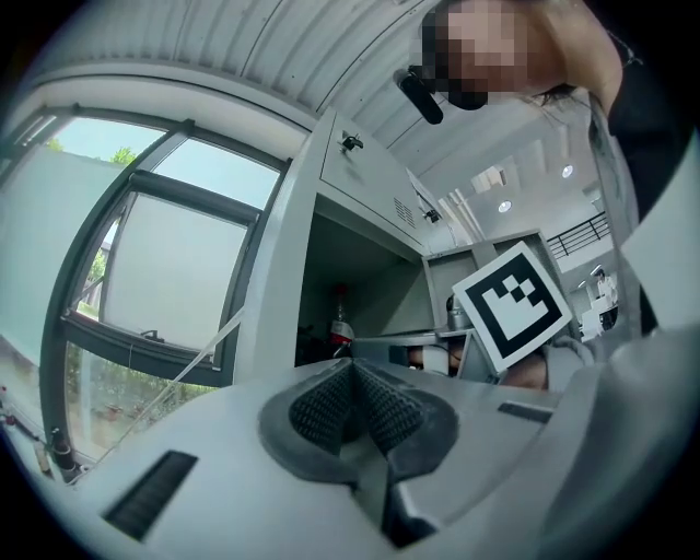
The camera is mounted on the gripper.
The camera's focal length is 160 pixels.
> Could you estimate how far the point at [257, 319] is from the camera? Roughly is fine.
11cm
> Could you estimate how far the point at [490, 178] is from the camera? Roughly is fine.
355cm
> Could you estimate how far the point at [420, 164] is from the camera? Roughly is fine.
143cm
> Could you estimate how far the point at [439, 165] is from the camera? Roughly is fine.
139cm
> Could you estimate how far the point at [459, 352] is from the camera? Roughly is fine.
10cm
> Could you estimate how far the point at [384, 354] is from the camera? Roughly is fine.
14cm
